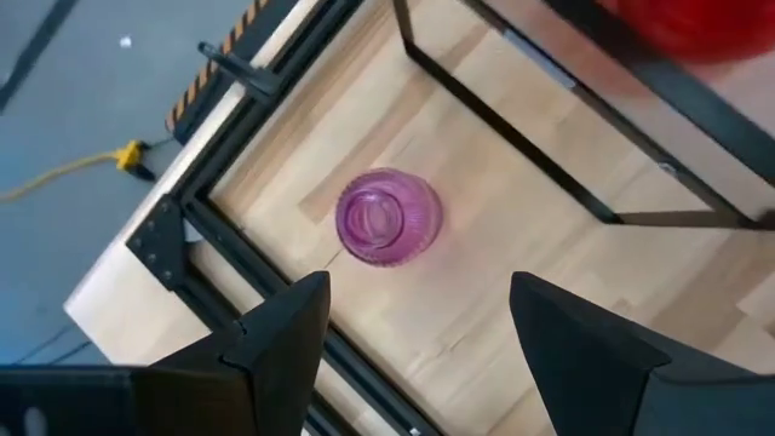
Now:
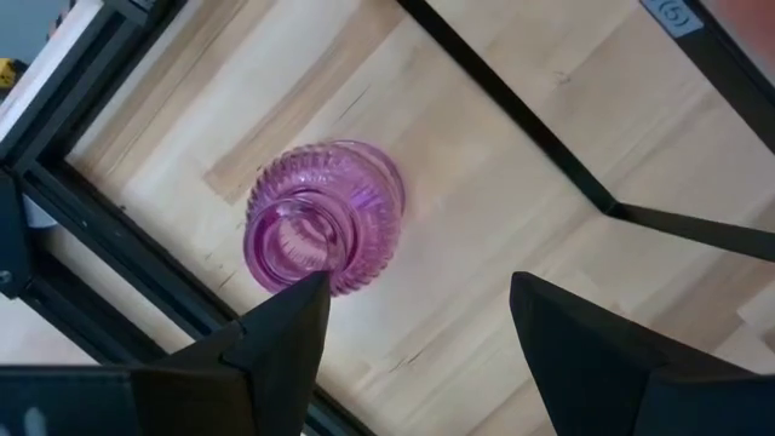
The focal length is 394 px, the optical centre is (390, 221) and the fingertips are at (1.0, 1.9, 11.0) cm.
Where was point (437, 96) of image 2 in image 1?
[465, 140]
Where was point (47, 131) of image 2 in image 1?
[203, 175]
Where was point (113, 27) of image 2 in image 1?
[249, 107]
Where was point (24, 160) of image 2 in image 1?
[187, 195]
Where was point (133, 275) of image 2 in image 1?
[250, 275]
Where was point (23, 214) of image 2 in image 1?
[182, 232]
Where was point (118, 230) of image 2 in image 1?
[240, 243]
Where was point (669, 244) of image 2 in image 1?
[664, 242]
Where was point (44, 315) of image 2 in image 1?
[188, 305]
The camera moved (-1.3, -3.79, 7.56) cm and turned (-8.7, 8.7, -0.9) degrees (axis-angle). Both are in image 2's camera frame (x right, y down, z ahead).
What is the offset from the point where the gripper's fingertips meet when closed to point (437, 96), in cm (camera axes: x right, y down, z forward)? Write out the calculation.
Same point in image 1: (465, 140)
Lens distortion: small
Corrected for the turn = (465, 140) rotated by (8.7, -8.7, 0.9) degrees = (408, 78)
Parallax in x = 408 - 437 = -29 px
Pixels from centre = 408 - 390 = 18 px
Depth = (focal length × move right - pixels from centre × move ahead) / parallax = (394 × (-1.3) - 18 × 7.56) / (-29) = (-512.2 - 136.08) / (-29) = -648.28 / (-29) = 22.4 cm
Right of the camera = (x - centre x) × depth / focal length = (437 - 390) × 22.4 / 394 = 2.7 cm
Down from the camera = (y - centre y) × depth / focal length = (96 - 221) × 22.4 / 394 = -7.1 cm
From the fingertips = (right, down, depth) - fingertips = (2.7, -7.1, 22.4) - (1.0, 1.9, 11.0) = (1.7, -9.0, 11.4) cm
Between the fingers? no
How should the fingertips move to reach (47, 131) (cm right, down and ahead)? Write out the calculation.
Same point in image 1: (203, 175)
Lens distortion: small
Corrected for the turn = (203, 175) rotated by (8.7, -8.7, 0.9) degrees = (117, 101)
Parallax in x = 117 - 47 = 70 px
Pixels from centre = 117 - 390 = -273 px
Depth = (focal length × move right - pixels from centre × move ahead) / parallax = (394 × (-1.3) - (-273) × 7.56) / 70 = (-512.2 - (-2063.88)) / 70 = 1551.68 / 70 = 22.2 cm
Right of the camera ≈ -19.6 cm
Down from the camera ≈ -5.1 cm
From the fingertips = (right, down, depth) - fingertips = (-19.6, -5.1, 22.2) - (1.0, 1.9, 11.0) = (-20.6, -7.0, 11.2) cm
Between the fingers? no
